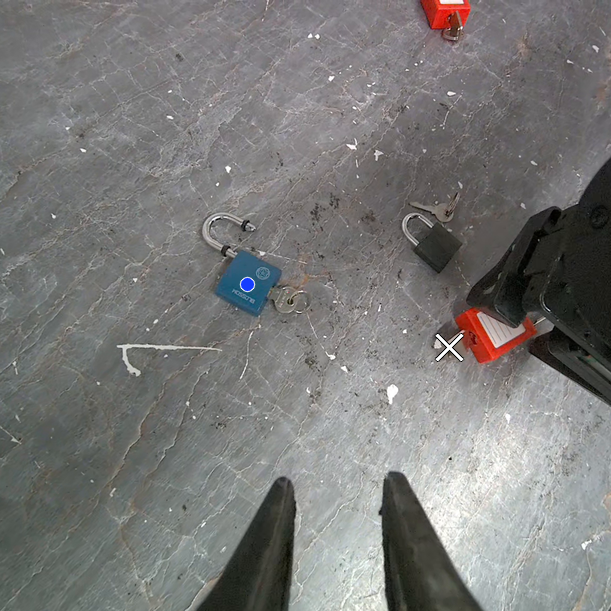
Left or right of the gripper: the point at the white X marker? right
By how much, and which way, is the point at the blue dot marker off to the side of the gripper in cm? left by 6.3
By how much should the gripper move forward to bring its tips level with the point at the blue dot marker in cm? 17.2
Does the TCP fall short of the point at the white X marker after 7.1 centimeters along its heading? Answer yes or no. Yes.
